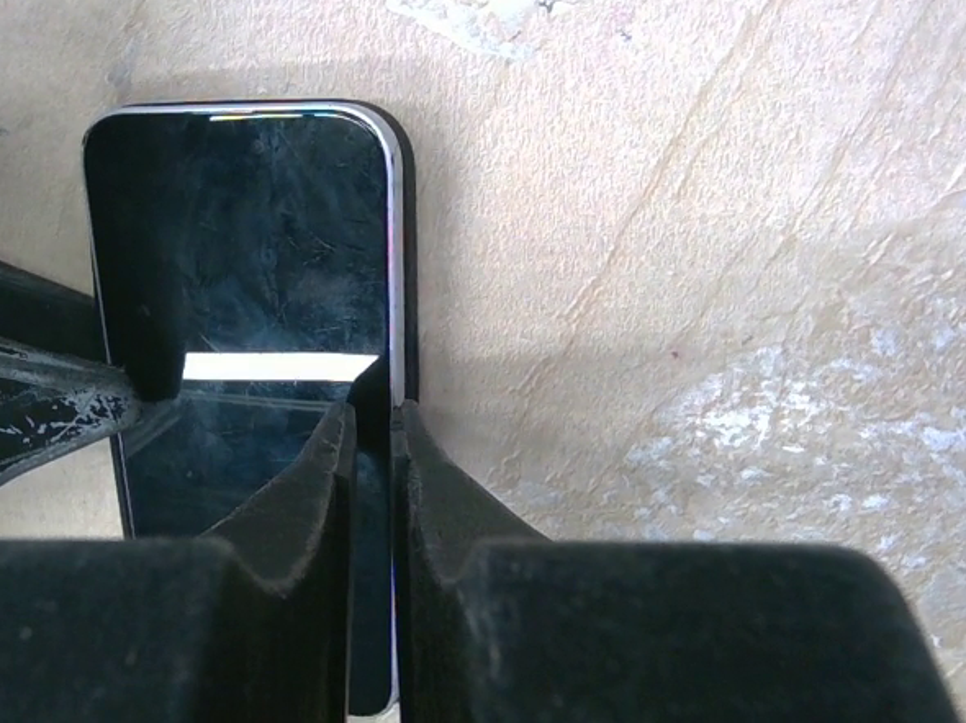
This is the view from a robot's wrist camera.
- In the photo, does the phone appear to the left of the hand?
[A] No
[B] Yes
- [B]
